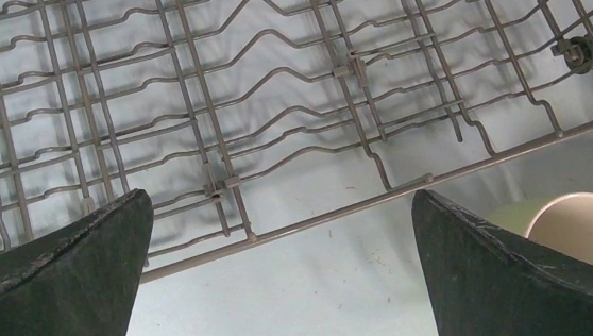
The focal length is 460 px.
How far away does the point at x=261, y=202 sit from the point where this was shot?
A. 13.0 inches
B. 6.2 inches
A. 13.0 inches
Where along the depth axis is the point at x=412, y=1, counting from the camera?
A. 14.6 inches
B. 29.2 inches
A. 14.6 inches
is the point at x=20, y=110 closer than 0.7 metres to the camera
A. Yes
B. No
A. Yes
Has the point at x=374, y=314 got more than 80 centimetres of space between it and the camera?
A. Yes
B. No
B. No
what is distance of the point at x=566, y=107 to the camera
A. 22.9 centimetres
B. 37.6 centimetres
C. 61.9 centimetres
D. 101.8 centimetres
B. 37.6 centimetres
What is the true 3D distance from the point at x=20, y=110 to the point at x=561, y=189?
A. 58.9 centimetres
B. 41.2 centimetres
B. 41.2 centimetres
